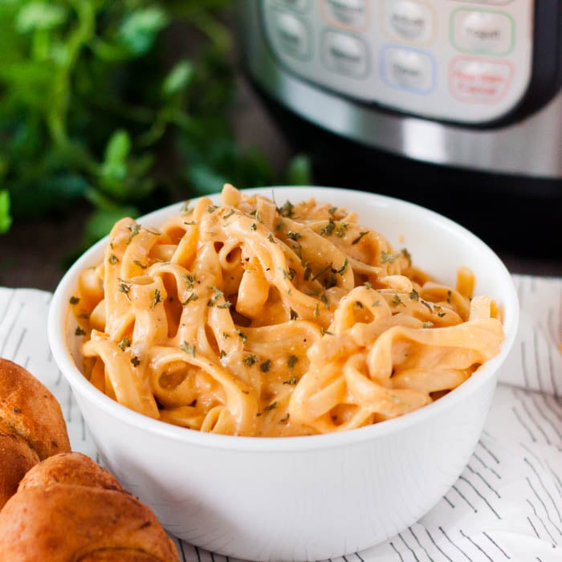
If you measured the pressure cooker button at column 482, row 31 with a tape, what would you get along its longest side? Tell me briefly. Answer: That's around 2.5cm.
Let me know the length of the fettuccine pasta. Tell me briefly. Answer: Best guess, 14.9cm.
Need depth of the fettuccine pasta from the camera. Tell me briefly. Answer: Estimated at 46.0cm.
